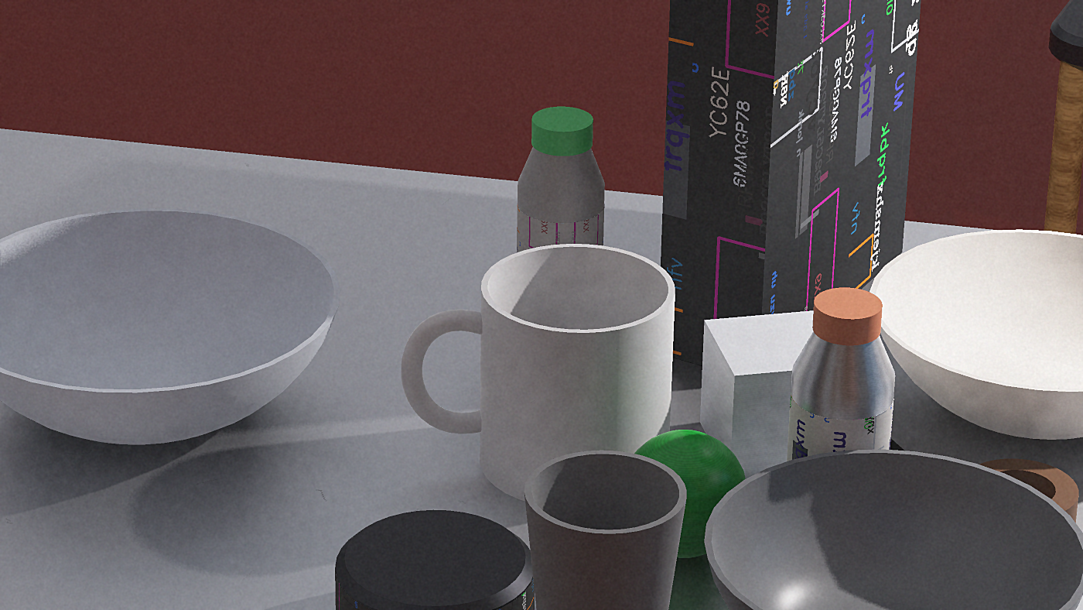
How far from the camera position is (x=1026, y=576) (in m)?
1.413

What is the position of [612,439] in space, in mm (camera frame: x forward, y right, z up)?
(1488, 32, -61)

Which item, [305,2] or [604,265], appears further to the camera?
[305,2]

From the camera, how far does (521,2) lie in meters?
4.078

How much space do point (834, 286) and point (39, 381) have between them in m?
0.419

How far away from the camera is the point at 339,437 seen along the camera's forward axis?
155.6 centimetres

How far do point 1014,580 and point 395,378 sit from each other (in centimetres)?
34.6

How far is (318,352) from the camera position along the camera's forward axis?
163.1 cm

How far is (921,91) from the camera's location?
12.648 feet

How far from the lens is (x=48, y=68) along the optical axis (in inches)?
152.58

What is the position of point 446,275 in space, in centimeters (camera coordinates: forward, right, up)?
(170.7, -4.9, 1.5)

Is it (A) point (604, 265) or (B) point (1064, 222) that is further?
(B) point (1064, 222)

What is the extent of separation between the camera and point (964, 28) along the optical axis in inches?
158.58

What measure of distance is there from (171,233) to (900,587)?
43.0 centimetres

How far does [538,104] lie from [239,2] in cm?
47.3

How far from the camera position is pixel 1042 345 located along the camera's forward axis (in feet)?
5.369

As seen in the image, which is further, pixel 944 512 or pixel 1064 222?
pixel 1064 222
